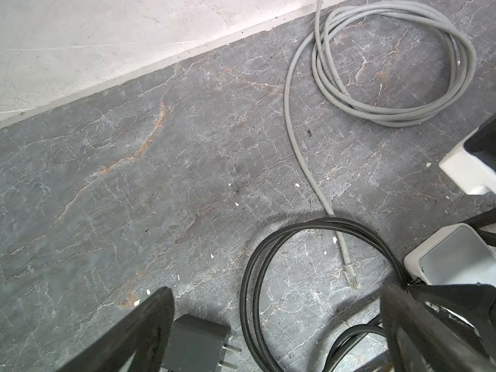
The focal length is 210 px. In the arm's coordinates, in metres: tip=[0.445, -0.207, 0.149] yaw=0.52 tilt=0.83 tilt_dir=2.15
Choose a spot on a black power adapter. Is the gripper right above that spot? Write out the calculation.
Black power adapter: at (197, 345)
Spot straight below the gripper: (283, 281)
Offset right in the picture ≈ -0.075 m
Offset up in the picture ≈ -0.047 m
Picture right, in the arm's axes = (cos(yaw), sin(yaw)) = (cos(0.52), sin(0.52)) = (0.868, 0.497)
Picture up, in the arm's axes = (-sin(yaw), cos(yaw)) = (-0.497, 0.868)
Move = offset right × picture right + offset up × picture up = -0.075 × (0.868, 0.497) + (-0.047) × (-0.497, 0.868) = (-0.042, -0.078) m
Target = tip + move = (0.445, -0.207) + (-0.042, -0.078) = (0.403, -0.285) m
Length of the move = √((-0.042)² + (-0.078)²) = 0.089 m
Lined up (within 0.02 m)? 0.089 ≥ 0.02, so no
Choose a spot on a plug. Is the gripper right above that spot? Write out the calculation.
Plug: at (351, 274)
Spot straight below the gripper: (283, 281)
Offset right in the picture ≈ 0.068 m
Offset up in the picture ≈ 0.007 m
Picture right, in the arm's axes = (cos(yaw), sin(yaw)) = (cos(0.52), sin(0.52)) = (0.868, 0.497)
Picture up, in the arm's axes = (-sin(yaw), cos(yaw)) = (-0.497, 0.868)
Move = offset right × picture right + offset up × picture up = 0.068 × (0.868, 0.497) + 0.007 × (-0.497, 0.868) = (0.056, 0.040) m
Target = tip + move = (0.445, -0.207) + (0.056, 0.040) = (0.501, -0.167) m
Length of the move = √(0.056² + 0.040²) = 0.069 m
Lined up (within 0.02 m)? 0.069 ≥ 0.02, so no
